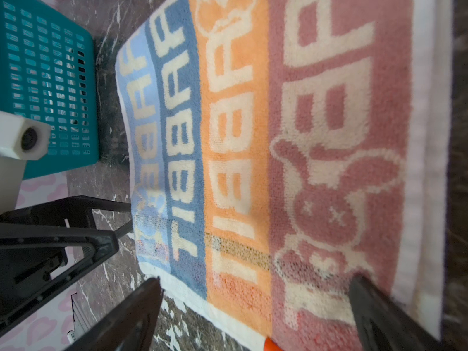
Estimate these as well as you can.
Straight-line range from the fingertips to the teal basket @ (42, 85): 0.364 meters.
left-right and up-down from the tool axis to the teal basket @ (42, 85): Left 0.279 meters, up 0.071 meters.
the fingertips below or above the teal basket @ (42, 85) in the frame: Below.
